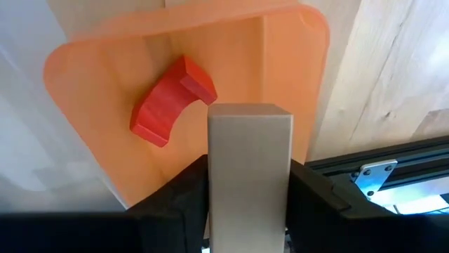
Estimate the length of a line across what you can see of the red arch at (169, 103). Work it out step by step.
Real size ~ 6.9 cm
Opposite edges: (135, 134), (205, 72)
Apparent size = sqrt((205 - 135)**2 + (134 - 72)**2) = 94 px
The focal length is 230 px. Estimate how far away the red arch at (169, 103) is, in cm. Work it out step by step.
Distance from the camera = focal length * real size / apparent size = 230 * 6.9 / 94 = 16.9 cm
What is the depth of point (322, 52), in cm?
19.0
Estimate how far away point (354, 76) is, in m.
0.214
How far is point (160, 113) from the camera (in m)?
0.169
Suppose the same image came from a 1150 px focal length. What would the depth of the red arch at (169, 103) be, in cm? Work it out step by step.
Distance from the camera = focal length * real size / apparent size = 1150 * 6.9 / 94 = 84.4 cm
